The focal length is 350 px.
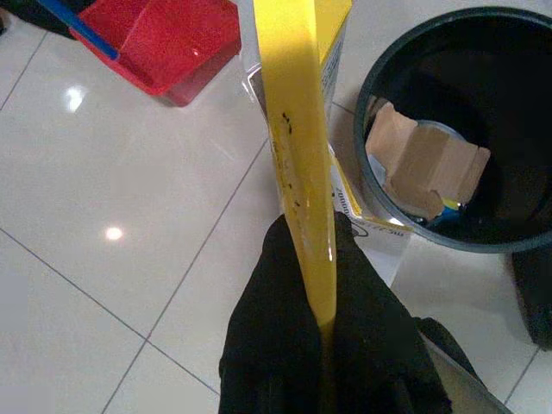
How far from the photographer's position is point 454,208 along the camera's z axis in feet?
1.791

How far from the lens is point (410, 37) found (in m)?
0.355

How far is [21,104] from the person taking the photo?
2.372ft

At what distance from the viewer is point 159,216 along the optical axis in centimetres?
65.2

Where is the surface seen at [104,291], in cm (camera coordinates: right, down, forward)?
(-32.9, 16.1, 65.8)

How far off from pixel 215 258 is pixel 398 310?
588mm

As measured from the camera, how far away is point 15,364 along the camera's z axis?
676 mm

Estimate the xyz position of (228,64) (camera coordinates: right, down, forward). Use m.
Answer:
(-0.091, -0.264, 0.646)

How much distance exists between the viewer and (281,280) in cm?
6.3

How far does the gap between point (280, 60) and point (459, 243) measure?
334 millimetres

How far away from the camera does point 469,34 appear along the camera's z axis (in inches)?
14.57

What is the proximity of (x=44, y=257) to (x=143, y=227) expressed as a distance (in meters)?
0.221

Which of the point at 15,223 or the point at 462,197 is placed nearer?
the point at 462,197

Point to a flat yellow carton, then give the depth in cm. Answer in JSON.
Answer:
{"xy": [293, 103], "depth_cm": 5.9}

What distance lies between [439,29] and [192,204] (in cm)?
46.8

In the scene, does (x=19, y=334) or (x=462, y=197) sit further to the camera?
(x=19, y=334)

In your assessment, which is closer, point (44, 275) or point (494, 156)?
point (494, 156)

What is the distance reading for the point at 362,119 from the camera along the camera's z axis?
0.363 m
